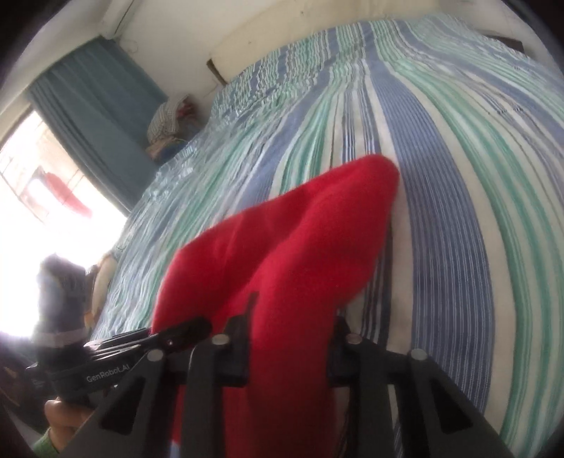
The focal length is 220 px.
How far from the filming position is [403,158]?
16.5 cm

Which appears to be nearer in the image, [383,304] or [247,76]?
[383,304]

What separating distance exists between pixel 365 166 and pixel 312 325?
110 millimetres

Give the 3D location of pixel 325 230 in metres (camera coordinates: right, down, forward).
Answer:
(0.022, -0.007, 0.109)

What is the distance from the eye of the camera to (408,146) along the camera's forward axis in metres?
0.168

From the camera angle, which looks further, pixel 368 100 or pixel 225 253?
pixel 368 100

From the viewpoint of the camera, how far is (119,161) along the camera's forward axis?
1.357 m

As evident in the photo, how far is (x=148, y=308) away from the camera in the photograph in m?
0.278

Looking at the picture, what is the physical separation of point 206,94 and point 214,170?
174.8 cm

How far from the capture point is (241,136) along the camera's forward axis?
0.520 m

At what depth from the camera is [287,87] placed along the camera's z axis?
70.8 centimetres

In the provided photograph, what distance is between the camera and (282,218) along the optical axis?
16.9 centimetres

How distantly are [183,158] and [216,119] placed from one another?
0.410m

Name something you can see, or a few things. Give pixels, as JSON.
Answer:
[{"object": "bright window", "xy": [35, 175]}, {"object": "red garment", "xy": [300, 229]}, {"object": "blue curtain", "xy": [94, 116]}, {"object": "bed cover", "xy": [458, 140]}]

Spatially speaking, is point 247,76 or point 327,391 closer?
point 327,391

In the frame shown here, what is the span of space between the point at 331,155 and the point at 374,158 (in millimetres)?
98

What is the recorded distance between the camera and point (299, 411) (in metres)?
0.067

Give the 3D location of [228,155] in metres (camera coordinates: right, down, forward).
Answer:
(-0.125, -0.209, 0.469)
